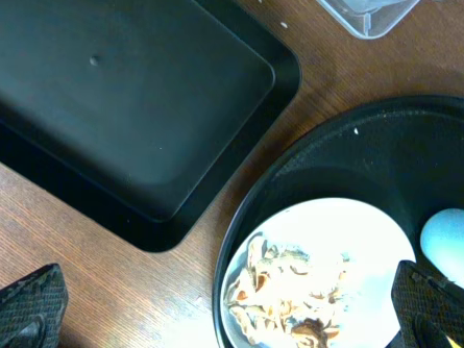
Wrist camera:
Q1. left or right to line up w/ the shallow black tray seen at (121, 82)?
A1. Left

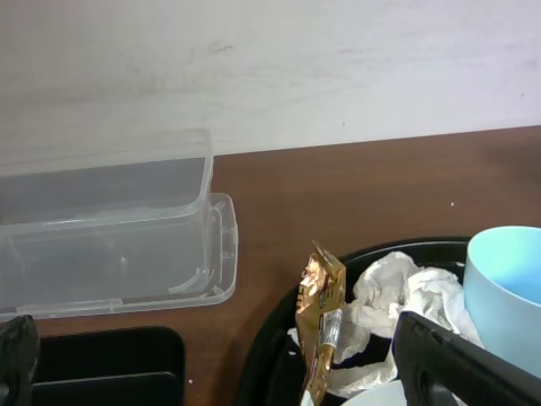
Q2. left or right to line up w/ the blue cup?
A2. Right

